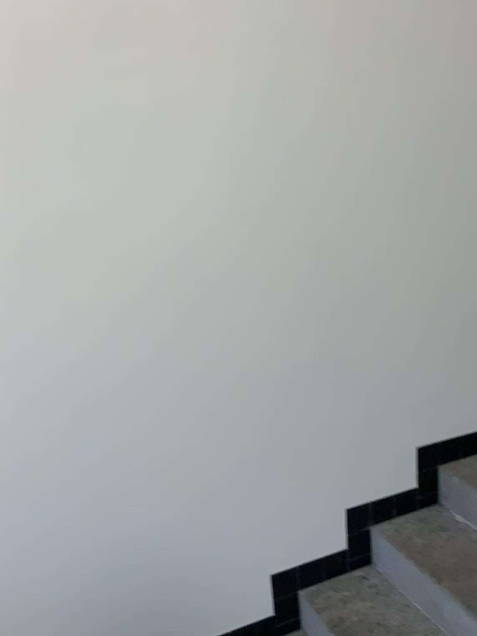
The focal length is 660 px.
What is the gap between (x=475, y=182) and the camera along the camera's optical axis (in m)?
2.23

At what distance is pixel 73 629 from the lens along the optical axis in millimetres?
1971

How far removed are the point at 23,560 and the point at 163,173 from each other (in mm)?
1144

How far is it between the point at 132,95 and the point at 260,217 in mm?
485

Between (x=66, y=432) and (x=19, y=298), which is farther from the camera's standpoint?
(x=66, y=432)

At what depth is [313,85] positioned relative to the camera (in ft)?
6.32

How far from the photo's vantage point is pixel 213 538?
210 cm

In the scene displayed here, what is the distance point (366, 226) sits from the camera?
6.86 ft

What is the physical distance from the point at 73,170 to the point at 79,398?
61 cm

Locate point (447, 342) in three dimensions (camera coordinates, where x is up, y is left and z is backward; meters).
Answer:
(-0.08, -0.74, -2.31)

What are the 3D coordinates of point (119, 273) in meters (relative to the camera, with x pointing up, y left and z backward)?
(0.12, 0.32, -1.82)

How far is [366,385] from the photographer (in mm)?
2214

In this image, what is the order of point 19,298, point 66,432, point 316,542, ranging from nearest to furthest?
point 19,298 < point 66,432 < point 316,542

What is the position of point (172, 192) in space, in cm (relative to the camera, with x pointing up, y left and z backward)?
(34, 18, -183)

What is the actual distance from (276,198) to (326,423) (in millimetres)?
755

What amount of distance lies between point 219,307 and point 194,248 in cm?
19

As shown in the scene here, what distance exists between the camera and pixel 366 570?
90.5 inches

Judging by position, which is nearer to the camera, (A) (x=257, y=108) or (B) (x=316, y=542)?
(A) (x=257, y=108)

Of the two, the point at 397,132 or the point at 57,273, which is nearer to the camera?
the point at 57,273

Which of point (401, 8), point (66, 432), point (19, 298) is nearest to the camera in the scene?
point (19, 298)

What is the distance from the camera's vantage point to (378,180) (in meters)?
2.08

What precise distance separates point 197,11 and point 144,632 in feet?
5.98

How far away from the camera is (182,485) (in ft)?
6.62
